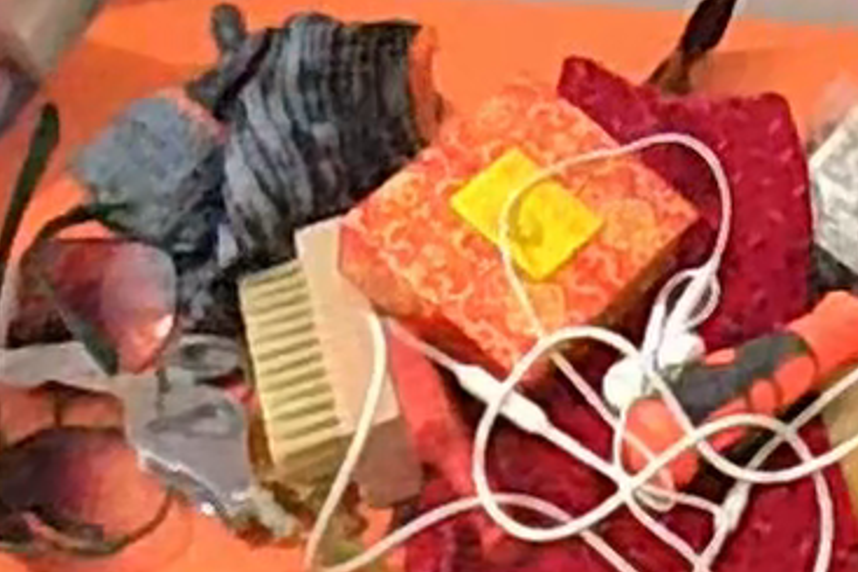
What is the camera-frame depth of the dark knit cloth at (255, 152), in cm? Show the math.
Edge pixels: (175, 274), (422, 29)
True size across the line of sight ≈ 11.7 cm
Apparent size = sqrt((422 - 175)^2 + (274 - 29)^2) = 348 px
Focal length ≈ 1710 px
Depth = focal length * true size / apparent size = 1710 * 11.7 / 348 = 57.5 cm
